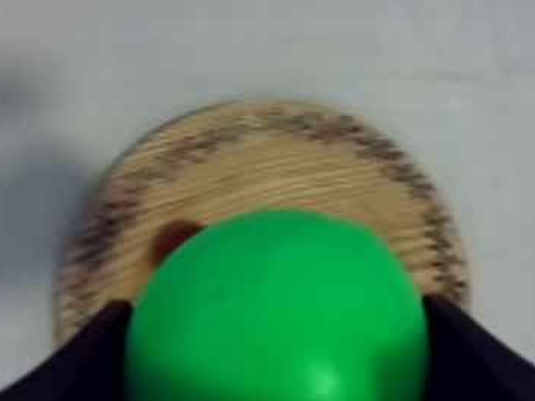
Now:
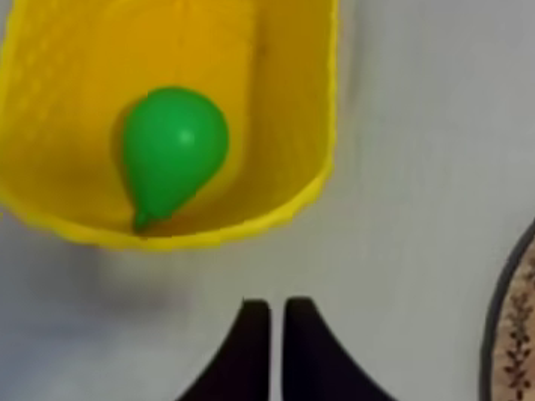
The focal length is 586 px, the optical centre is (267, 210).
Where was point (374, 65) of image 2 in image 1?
out of view
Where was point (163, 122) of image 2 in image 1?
out of view
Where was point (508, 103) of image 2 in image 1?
[49, 67]
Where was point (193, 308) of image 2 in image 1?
out of view
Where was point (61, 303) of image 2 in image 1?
out of view
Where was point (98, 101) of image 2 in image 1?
out of view
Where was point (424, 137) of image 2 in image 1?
out of view
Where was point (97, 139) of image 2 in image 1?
out of view
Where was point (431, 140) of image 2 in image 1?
out of view
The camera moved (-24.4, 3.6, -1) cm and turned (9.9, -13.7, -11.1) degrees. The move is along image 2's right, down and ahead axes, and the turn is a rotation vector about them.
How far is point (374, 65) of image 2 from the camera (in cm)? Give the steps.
In image 1: out of view, so can't triangulate
Depth by eye ≈ 44.6 cm
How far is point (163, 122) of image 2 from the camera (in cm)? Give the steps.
In image 1: out of view, so can't triangulate
Depth by eye ≈ 35.4 cm
